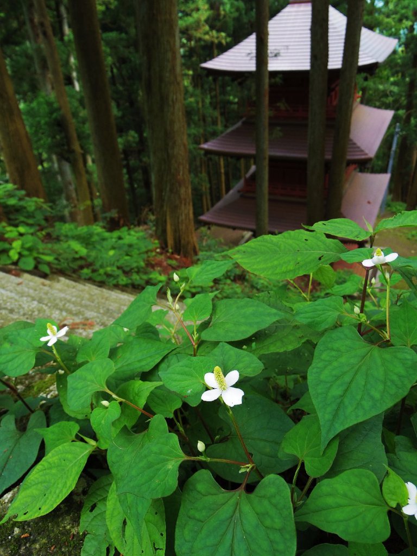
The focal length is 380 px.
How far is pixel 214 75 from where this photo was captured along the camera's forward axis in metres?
9.45

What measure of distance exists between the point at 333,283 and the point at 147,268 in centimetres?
437

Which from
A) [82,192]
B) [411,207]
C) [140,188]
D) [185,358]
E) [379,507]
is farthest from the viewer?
[140,188]

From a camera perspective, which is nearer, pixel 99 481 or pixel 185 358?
pixel 185 358

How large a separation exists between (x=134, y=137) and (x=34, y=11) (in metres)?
5.38

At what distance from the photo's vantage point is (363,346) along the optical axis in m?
0.63

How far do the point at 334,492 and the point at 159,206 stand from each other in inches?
236

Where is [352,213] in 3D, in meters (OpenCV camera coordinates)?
(3.29, -1.47, 8.66)

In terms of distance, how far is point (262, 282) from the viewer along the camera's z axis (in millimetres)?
5879

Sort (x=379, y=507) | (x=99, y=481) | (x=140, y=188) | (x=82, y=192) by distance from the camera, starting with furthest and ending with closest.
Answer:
(x=140, y=188)
(x=82, y=192)
(x=99, y=481)
(x=379, y=507)

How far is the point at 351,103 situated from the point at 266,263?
721 centimetres

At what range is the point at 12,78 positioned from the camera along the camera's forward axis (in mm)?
10391

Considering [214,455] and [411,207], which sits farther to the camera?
[411,207]

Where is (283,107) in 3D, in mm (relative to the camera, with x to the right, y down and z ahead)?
(1889, -4320, 9562)

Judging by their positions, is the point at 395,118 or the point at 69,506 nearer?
the point at 69,506

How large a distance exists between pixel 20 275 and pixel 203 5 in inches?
511

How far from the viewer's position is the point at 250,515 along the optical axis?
0.53 m

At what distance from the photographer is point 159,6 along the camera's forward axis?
499 cm

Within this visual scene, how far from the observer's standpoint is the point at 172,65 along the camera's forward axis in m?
5.42

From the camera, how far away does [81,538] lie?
812 mm

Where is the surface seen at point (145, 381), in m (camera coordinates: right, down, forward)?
(-0.13, 0.21, 0.78)

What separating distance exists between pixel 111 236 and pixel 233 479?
212 inches

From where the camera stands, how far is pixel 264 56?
6.66 metres
